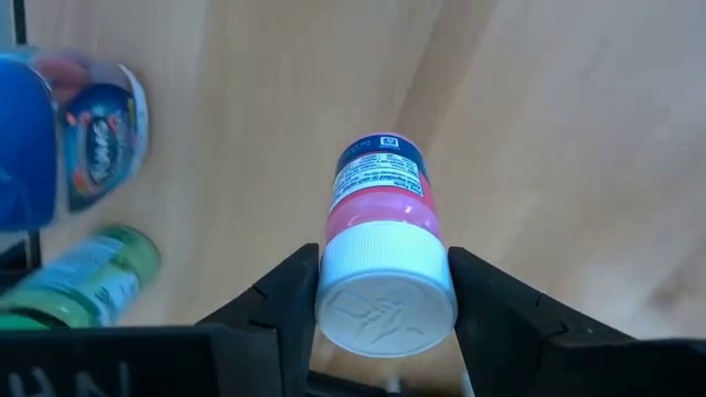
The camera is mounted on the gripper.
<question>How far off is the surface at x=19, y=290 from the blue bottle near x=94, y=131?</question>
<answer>The distance from the blue bottle near x=94, y=131 to the surface at x=19, y=290 is 10 centimeters.</answer>
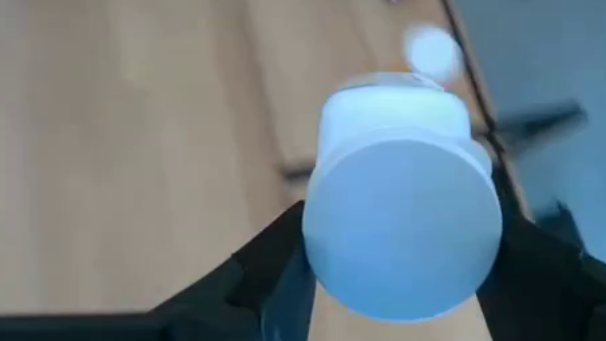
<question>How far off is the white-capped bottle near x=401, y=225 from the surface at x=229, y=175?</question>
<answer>The distance from the surface at x=229, y=175 to the white-capped bottle near x=401, y=225 is 37 centimeters.</answer>
